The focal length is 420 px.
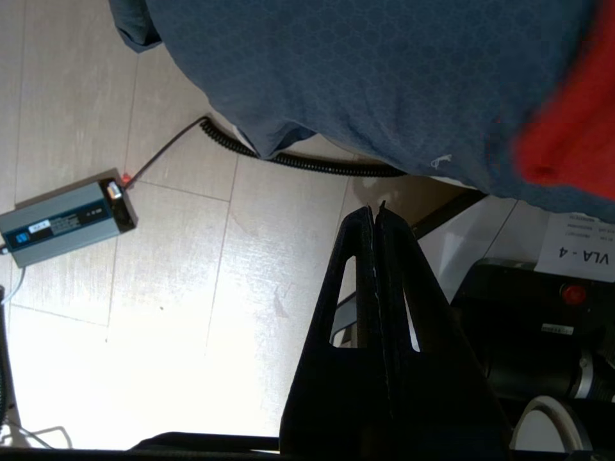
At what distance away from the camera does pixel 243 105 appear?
262mm

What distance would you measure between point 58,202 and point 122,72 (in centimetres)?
26.0

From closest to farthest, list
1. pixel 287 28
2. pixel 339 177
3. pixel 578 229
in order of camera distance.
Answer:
pixel 287 28, pixel 578 229, pixel 339 177

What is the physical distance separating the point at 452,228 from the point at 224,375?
1.950 feet

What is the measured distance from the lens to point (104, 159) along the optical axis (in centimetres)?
77.7

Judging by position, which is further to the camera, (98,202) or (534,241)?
(98,202)

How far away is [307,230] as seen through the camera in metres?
0.761

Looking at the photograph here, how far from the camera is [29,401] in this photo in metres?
0.930

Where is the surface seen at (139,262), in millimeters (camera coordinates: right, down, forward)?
(-319, 61, 805)

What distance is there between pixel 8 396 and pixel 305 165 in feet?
2.578

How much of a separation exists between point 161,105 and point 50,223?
29.8cm

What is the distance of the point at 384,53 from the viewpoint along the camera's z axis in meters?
0.191

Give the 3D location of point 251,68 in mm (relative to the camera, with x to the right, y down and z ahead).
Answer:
(-30, -86, 226)

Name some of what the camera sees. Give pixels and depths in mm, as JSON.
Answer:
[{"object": "power brick", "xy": [64, 221], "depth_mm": 783}, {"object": "bed", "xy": [375, 77], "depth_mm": 201}]

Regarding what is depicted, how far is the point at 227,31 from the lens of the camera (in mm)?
213

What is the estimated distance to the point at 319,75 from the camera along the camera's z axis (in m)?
0.213

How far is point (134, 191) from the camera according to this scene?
768 mm

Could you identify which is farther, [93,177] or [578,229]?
[93,177]
